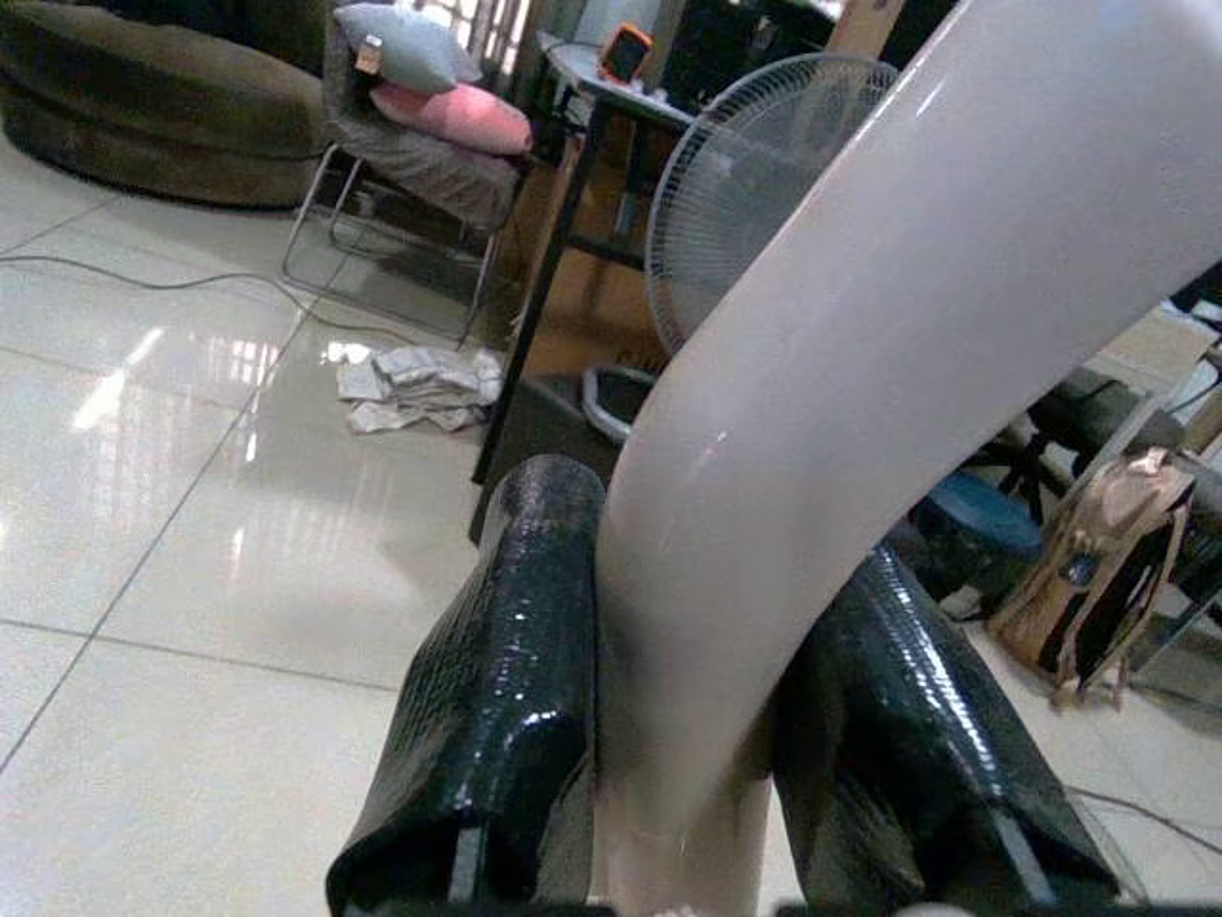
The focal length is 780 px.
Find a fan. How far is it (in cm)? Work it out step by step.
Pixel: (766, 138)
Opposite edges: (647, 287), (832, 55)
Size in pixels = sqrt((832 - 647)**2 + (287 - 55)**2) = 297 px
Physical size ~ 32.1 cm
Depth = focal length * physical size / size in pixels = 780 * 32.1 / 297 = 84.3 cm
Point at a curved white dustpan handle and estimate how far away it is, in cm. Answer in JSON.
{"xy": [770, 434], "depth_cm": 5.8}
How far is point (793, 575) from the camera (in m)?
0.060
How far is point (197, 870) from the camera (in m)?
0.689
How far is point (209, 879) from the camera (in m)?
0.687
